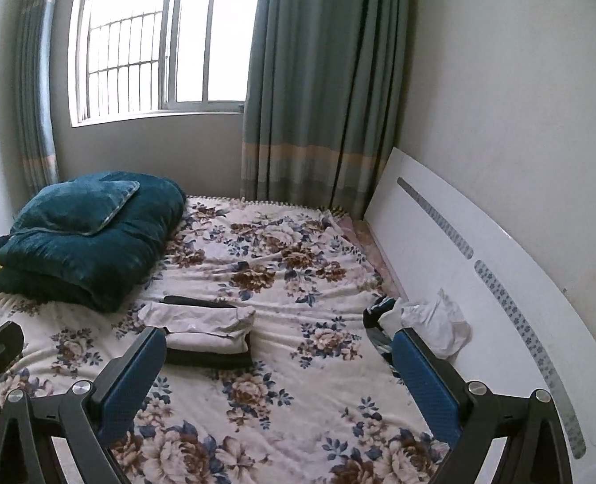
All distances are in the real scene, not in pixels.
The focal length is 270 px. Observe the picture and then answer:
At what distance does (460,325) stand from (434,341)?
9.5 cm

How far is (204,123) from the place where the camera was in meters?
1.459

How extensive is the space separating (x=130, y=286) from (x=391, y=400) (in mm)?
892

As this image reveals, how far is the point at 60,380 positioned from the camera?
1.550 ft

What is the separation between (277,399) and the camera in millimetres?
626

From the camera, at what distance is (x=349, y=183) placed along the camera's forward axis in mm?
1599

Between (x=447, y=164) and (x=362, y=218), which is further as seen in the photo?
(x=362, y=218)

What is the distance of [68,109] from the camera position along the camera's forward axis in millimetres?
1261

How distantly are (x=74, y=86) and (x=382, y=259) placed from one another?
2352mm

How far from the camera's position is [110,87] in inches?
56.10

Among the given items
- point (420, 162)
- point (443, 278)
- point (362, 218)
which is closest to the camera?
point (443, 278)

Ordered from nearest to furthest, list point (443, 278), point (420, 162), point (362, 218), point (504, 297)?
1. point (504, 297)
2. point (443, 278)
3. point (420, 162)
4. point (362, 218)

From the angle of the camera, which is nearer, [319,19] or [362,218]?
[319,19]

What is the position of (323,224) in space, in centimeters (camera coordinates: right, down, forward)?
(12.8, -9.0, 137.1)

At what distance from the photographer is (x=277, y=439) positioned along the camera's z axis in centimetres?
52.9

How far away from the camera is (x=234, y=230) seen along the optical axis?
1220mm

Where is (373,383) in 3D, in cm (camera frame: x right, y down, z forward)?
(22.4, 40.4, 69.1)

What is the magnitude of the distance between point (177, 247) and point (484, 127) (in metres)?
1.282

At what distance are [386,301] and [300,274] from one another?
0.340 metres

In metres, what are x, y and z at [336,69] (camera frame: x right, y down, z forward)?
(0.227, -0.932, 1.257)

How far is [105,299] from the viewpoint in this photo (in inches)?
26.84

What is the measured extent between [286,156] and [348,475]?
1.500 meters
